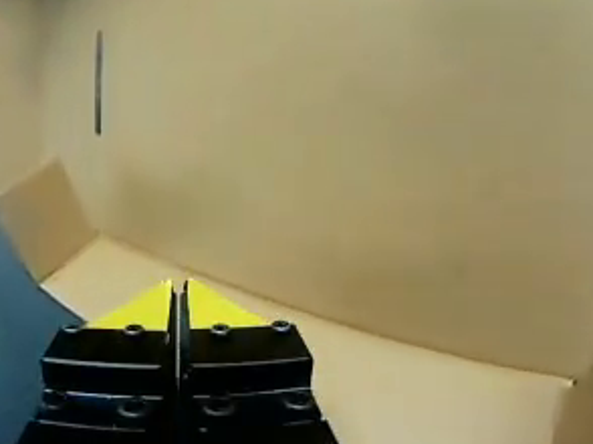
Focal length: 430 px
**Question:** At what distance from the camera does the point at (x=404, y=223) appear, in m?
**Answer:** Depth: 0.107 meters.

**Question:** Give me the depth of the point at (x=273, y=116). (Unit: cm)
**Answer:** Approximately 11.8 centimeters.

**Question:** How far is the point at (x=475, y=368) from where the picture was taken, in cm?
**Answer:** 10.3 centimeters from the camera.

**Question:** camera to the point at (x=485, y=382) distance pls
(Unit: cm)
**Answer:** The point at (x=485, y=382) sits about 9.9 centimeters away.

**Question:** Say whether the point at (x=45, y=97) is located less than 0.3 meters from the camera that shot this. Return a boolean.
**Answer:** True

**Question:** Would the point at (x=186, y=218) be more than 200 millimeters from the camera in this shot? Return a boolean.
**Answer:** False

